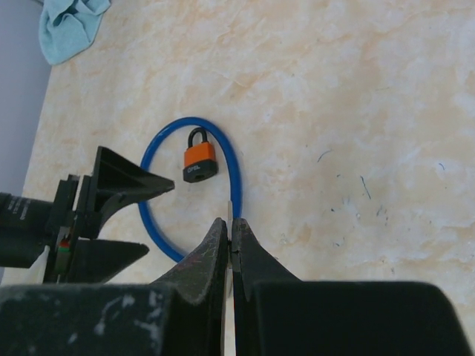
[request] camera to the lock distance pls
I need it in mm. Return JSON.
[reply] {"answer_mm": 402}
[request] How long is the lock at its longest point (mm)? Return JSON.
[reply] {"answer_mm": 75}
